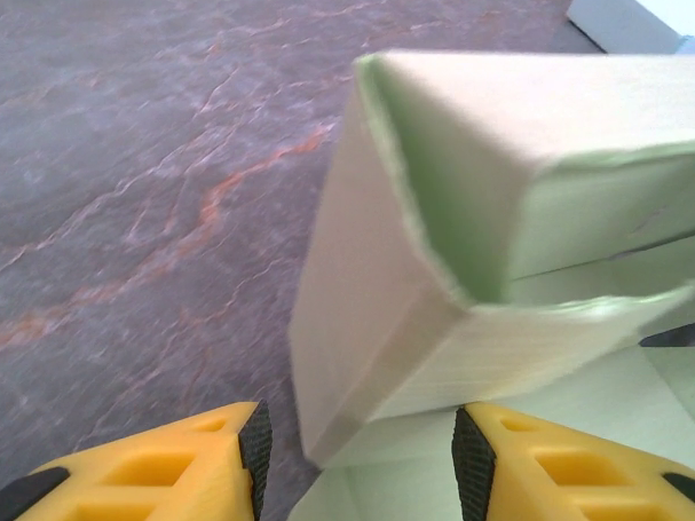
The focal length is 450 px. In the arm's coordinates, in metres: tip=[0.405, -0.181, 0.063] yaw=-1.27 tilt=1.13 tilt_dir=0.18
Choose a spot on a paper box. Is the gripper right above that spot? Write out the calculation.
Paper box: pixel (626, 15)
Going straight down, the gripper lands at: (363, 423)
Gap right in the image ≈ 0.212 m
Gap up in the image ≈ 0.327 m
Image right, in the arm's axes = (cos(yaw), sin(yaw)) = (cos(-1.27), sin(-1.27)) = (0.296, -0.955)
Image up, in the arm's axes = (-sin(yaw), cos(yaw)) = (0.955, 0.296)
Move = gap right · image right + gap up · image up = 0.212 · (0.296, -0.955) + 0.327 · (0.955, 0.296) = (0.375, -0.106) m
Goal = tip + move = (0.405, -0.181) + (0.375, -0.106) = (0.780, -0.287) m
Distance to move = √(0.375² + (-0.106)²) = 0.390 m
Lined up (within 0.02 m)? 0.390 ≥ 0.02, so no
